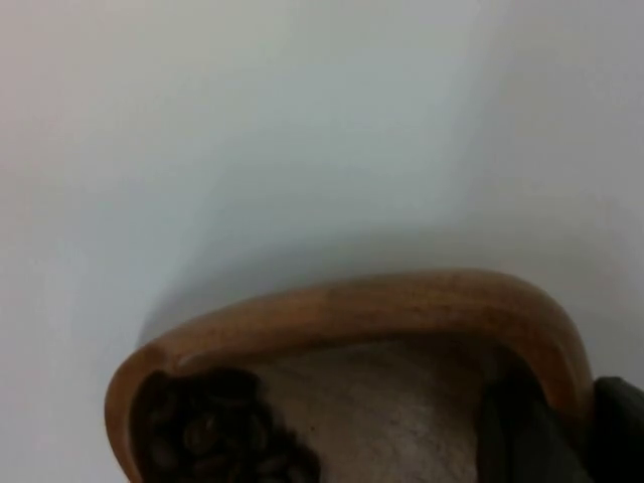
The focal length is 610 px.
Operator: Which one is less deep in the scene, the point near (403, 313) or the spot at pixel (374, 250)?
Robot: the point near (403, 313)
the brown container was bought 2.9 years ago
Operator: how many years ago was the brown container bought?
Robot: it was bought 2.9 years ago.
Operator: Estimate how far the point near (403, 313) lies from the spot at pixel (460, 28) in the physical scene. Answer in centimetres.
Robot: 6.4 centimetres
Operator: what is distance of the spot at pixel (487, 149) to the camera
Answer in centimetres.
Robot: 13.0 centimetres
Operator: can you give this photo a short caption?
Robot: dark little pieces gathered in the corner of a brown dish.
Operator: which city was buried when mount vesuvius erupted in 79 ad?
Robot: pompeii was buried, along with nearby towns like herculaneum.
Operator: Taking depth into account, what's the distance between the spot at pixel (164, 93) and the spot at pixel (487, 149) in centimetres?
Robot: 7.2 centimetres
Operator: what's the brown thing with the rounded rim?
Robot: it looks like a wooden tray or shallow dish.
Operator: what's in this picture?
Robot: a brown, rounded wooden-looking tray with a pile of small dark bean-like bits in it sits on a pale surface, with something black at the lower right edge.
